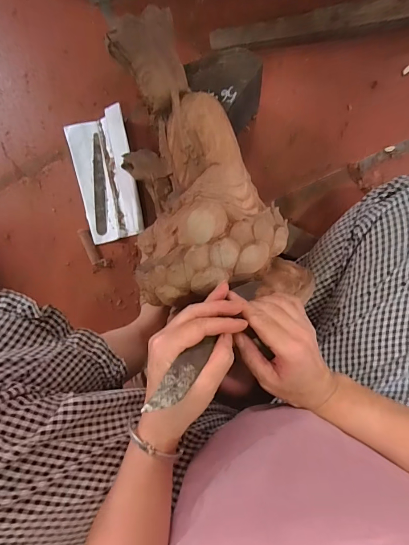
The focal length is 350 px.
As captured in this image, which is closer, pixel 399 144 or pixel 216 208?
pixel 216 208

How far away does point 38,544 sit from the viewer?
0.946ft

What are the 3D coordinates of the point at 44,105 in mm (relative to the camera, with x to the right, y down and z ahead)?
(-289, -301, 637)

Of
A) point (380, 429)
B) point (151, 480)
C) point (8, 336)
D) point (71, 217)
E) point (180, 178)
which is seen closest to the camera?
point (151, 480)

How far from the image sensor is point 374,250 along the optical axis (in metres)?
0.43

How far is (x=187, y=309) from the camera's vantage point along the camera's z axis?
0.33 metres

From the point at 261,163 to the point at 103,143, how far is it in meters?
0.28

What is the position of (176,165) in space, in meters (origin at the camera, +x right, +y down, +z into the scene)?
(-0.037, -0.141, 0.464)

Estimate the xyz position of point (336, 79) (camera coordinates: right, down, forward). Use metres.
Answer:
(0.216, -0.314, 0.580)

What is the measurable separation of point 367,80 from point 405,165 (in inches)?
5.91

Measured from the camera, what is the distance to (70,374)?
371mm

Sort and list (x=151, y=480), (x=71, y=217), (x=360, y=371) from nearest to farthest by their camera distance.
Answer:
(x=151, y=480) → (x=360, y=371) → (x=71, y=217)

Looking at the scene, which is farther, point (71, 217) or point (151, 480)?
point (71, 217)

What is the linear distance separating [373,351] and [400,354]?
28 mm

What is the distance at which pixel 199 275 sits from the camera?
1.252 feet

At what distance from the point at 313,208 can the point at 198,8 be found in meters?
0.39

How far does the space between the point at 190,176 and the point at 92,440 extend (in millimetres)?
319

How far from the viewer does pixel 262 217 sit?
404 mm

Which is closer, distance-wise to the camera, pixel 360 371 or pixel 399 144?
pixel 360 371

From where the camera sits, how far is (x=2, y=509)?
265 mm

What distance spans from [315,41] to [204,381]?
0.57m

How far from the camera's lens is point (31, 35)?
637mm

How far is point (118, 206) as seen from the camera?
0.62 meters
